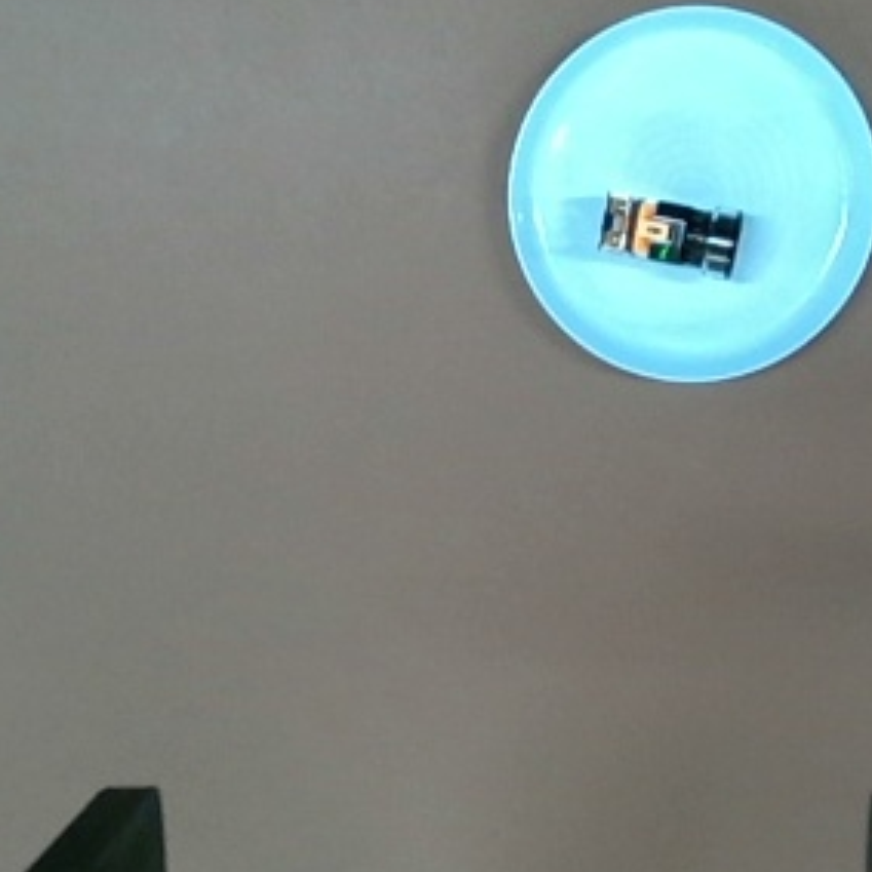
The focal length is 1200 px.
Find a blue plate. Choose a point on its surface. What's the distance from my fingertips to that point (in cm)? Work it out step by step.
Where the fingertips would meet: pixel (517, 858), depth: about 16.4 cm
Blue plate: pixel (694, 103), depth: about 60.2 cm
Ahead = object depth - fingertip depth = 60.2 - 16.4 = 43.8 cm
Right of the fingertips: about 6.2 cm
Down from the fingertips: about -21.5 cm
Distance = sqrt(ahead^2 + right^2 + down^2) = sqrt(43.8^2 + 6.2^2 + (-21.5)^2) = 49.2 cm
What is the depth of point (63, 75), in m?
0.612
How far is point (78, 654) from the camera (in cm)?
66.6
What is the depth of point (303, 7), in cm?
60.4
